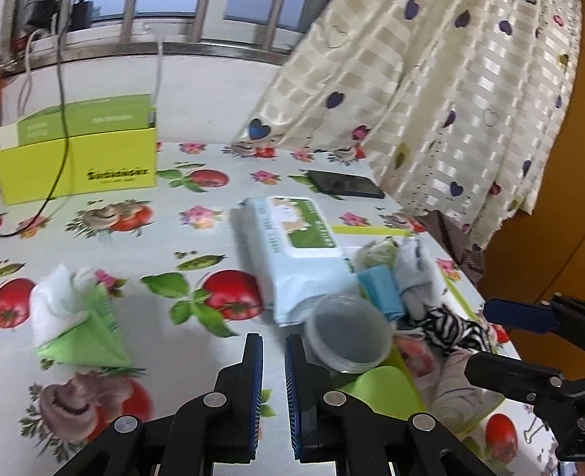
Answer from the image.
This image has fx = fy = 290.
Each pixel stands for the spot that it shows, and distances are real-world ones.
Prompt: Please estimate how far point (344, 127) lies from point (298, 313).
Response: Somewhere around 49.7 cm.

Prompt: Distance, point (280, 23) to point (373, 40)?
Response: roughly 22.2 cm

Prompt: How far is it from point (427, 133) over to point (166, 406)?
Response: My estimate is 72.9 cm.

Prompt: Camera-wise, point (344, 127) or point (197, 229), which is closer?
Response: Closer: point (197, 229)

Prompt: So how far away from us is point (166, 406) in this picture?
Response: Depth: 17.5 cm.

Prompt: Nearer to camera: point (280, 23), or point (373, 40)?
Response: Point (373, 40) is the nearer one.

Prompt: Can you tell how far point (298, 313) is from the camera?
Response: The camera is 24.5 cm from point (298, 313).

